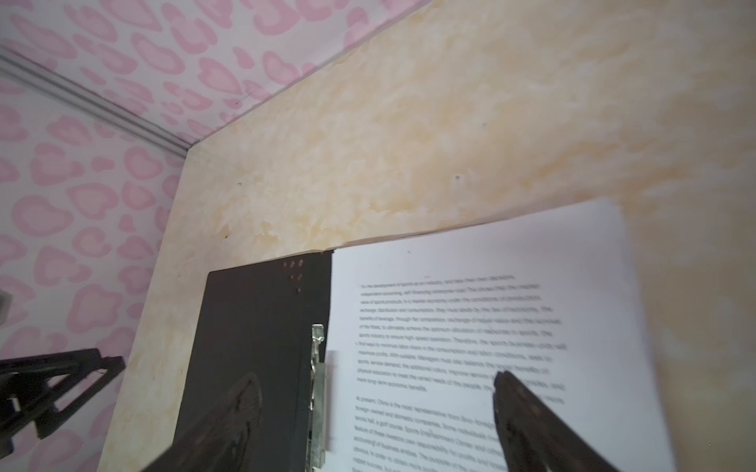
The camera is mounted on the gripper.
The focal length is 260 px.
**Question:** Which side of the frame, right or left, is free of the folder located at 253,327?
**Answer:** right

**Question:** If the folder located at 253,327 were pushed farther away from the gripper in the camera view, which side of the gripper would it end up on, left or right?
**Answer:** left

